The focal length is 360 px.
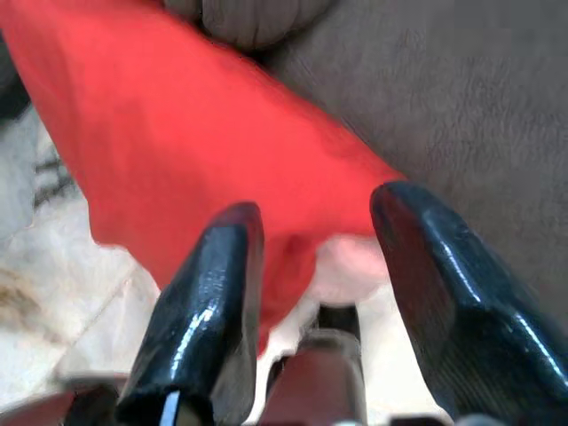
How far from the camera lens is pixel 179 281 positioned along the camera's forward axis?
0.062m

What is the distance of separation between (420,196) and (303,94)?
0.251m

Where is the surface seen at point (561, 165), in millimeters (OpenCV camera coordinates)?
(196, -29, 250)

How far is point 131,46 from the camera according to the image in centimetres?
28.0

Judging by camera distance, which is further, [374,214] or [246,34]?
[246,34]

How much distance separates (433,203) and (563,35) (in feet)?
0.884

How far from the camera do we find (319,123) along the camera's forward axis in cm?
28.8

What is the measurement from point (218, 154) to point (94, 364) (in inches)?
28.50

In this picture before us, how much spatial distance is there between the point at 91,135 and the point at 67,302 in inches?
25.49

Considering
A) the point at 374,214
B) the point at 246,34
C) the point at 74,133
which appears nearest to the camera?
the point at 374,214

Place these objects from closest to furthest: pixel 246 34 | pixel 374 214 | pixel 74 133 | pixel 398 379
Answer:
pixel 374 214, pixel 246 34, pixel 74 133, pixel 398 379

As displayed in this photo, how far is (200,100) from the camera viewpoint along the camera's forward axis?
0.265m

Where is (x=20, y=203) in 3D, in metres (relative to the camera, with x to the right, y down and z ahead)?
(-0.622, -0.007, 0.856)

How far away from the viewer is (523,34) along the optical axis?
0.257 meters

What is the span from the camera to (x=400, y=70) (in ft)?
0.929

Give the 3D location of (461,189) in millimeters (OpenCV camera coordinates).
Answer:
(138, -13, 273)

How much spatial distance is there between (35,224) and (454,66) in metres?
0.925

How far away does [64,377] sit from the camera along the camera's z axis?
0.778 metres

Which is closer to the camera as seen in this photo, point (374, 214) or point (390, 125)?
point (374, 214)

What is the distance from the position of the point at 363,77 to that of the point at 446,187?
11.1cm

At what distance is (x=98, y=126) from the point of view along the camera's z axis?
0.298m

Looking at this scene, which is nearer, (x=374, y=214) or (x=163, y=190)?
(x=374, y=214)

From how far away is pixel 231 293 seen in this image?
6.0cm
